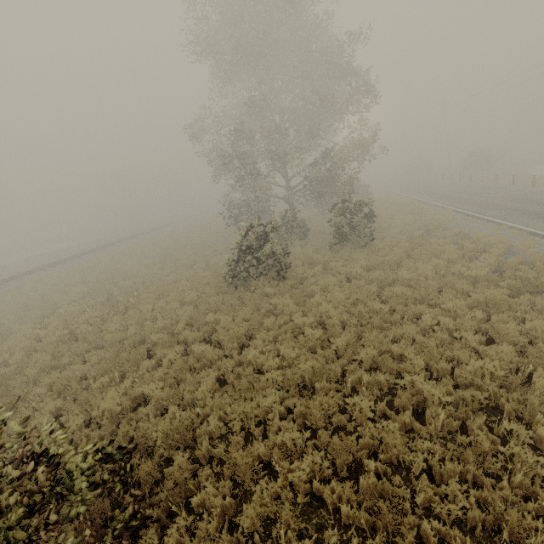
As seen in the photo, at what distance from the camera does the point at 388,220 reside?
69.3 feet

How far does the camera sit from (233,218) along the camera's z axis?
75.3ft

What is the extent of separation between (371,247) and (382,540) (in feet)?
40.0

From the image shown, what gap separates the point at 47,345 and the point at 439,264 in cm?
1642

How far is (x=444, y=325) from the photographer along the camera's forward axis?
25.1 feet

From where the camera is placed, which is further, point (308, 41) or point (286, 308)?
point (308, 41)

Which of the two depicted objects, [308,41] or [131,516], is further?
[308,41]

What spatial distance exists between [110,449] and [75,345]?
8760 mm

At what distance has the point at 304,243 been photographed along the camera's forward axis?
18.3 metres

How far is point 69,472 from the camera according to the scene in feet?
11.4

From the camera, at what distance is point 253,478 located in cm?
486

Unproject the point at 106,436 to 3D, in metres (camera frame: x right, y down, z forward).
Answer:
(-3.79, 3.77, 6.24)

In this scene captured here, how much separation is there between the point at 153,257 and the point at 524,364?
2415cm

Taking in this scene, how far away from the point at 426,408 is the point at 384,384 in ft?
2.92

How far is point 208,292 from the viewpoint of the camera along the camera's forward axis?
13.3m

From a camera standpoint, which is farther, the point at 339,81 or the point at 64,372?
the point at 339,81

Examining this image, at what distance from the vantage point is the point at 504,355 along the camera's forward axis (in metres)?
6.15

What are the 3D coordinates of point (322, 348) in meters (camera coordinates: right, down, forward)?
(1.51, 2.30, 8.12)

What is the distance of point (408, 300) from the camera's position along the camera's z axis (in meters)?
9.32

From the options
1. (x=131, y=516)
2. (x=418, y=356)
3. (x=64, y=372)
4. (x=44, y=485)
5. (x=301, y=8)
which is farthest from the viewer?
(x=301, y=8)

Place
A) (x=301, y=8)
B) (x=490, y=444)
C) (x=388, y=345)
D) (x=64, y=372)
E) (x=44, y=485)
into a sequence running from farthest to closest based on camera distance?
(x=301, y=8), (x=64, y=372), (x=388, y=345), (x=490, y=444), (x=44, y=485)
